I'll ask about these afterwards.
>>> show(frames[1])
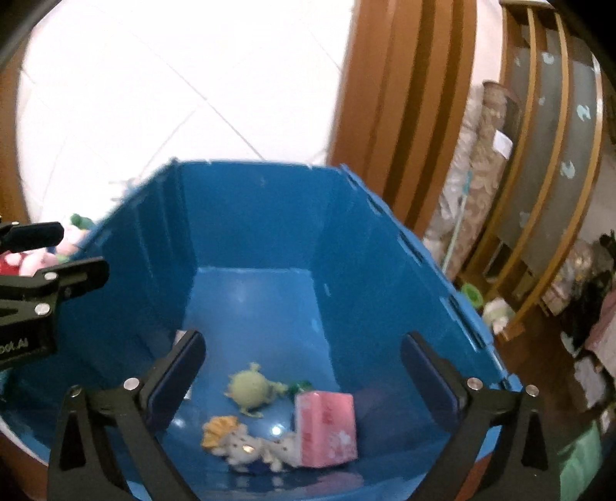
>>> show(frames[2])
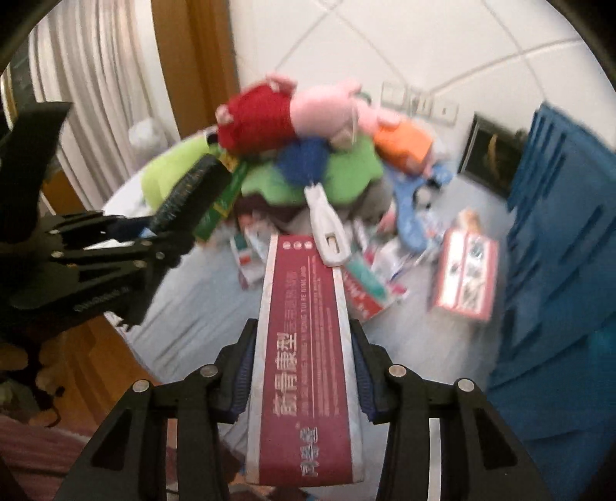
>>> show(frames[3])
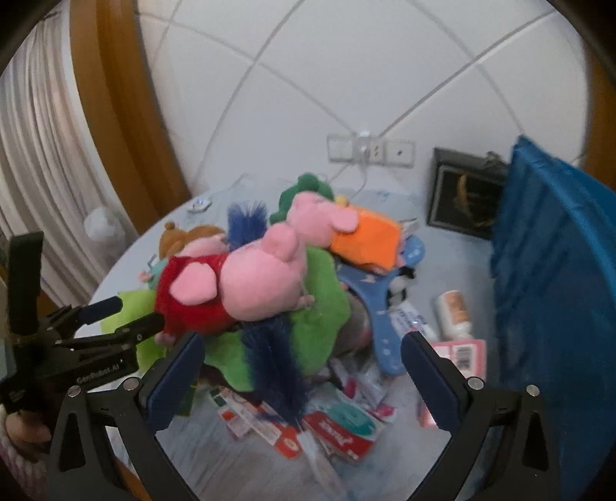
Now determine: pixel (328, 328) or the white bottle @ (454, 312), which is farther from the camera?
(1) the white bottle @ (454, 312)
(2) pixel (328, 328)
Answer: (1)
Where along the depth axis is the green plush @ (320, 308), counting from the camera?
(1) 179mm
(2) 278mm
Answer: (2)
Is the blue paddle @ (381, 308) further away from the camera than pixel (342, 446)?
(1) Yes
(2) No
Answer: (1)
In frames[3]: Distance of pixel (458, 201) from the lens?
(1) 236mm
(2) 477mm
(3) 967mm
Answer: (2)
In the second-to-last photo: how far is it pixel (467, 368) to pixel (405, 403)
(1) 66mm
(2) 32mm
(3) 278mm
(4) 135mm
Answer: (3)
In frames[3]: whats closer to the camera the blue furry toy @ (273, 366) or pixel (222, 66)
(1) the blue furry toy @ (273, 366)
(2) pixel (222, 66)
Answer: (1)
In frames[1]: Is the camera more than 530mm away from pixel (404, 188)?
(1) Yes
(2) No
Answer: (1)
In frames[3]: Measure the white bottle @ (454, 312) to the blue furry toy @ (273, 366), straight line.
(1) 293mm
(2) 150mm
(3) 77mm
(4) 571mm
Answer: (1)
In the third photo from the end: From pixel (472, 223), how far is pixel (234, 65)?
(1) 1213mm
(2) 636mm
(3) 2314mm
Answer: (1)
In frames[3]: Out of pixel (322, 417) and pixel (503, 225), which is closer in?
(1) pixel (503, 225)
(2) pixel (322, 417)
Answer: (2)
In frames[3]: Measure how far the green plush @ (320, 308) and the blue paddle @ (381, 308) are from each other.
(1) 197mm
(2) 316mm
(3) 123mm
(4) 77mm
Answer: (3)
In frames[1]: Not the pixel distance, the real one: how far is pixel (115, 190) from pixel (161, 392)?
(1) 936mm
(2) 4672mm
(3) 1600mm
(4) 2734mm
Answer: (1)
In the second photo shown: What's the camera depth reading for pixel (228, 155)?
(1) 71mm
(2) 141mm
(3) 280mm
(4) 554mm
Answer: (3)
